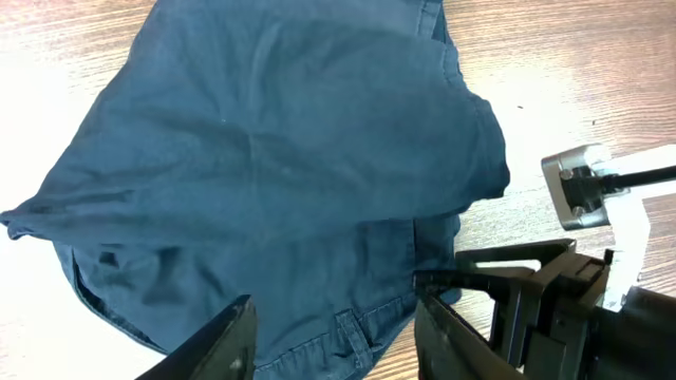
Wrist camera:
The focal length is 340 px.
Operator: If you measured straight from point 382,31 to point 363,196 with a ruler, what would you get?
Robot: 5 in
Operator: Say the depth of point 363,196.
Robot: 9 in
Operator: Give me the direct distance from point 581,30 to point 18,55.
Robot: 17 in
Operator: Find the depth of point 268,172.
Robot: 8 in
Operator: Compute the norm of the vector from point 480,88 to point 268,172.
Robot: 8 in
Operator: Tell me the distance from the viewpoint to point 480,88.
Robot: 11 in
